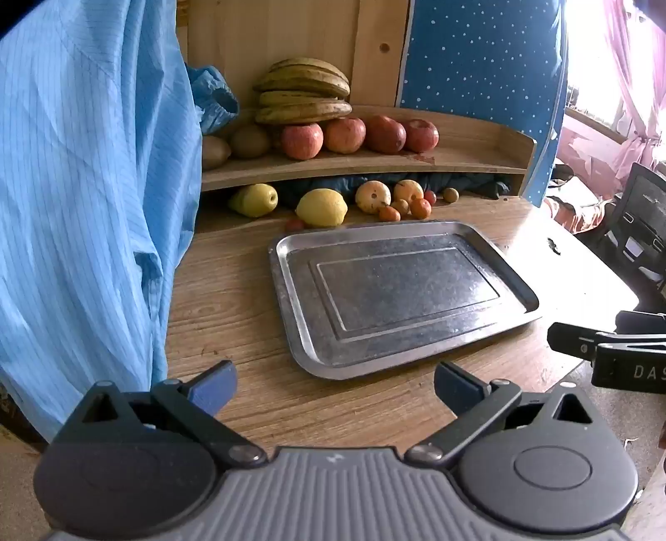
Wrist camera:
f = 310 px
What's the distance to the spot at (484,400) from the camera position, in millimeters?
81 millimeters
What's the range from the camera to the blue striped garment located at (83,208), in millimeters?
140 millimeters
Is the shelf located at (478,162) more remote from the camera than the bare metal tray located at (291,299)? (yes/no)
yes
